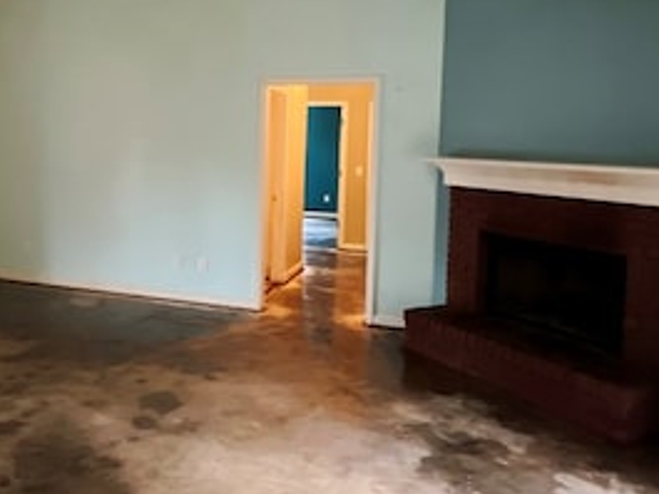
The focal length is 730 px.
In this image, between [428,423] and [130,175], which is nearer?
[428,423]

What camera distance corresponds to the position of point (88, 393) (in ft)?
13.6

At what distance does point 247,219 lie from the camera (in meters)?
6.12

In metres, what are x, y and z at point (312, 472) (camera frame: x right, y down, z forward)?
(-0.12, 1.03, 3.49)

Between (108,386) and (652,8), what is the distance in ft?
12.8

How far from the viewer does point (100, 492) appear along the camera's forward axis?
3100mm

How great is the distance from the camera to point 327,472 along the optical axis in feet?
11.5

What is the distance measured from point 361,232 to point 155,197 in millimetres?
3701

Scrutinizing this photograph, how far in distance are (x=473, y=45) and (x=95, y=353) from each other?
134 inches

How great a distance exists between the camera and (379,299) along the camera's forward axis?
233 inches

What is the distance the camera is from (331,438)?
3.87 metres

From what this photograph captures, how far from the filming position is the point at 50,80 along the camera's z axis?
6367mm

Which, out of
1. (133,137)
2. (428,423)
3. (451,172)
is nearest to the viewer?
(428,423)

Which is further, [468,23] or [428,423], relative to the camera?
[468,23]

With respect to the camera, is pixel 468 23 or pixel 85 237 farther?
pixel 85 237

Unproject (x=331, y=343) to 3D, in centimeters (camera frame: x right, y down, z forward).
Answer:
(-3, 69, 546)

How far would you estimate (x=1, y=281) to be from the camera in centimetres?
679

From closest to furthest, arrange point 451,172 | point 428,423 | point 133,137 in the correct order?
point 428,423
point 451,172
point 133,137

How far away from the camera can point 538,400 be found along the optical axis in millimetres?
4551

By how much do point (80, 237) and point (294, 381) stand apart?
2993 millimetres

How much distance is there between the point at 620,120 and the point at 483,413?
1.97 metres

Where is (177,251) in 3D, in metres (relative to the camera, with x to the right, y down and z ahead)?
(-1.38, 0.04, 6.34)

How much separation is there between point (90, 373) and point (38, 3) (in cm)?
377
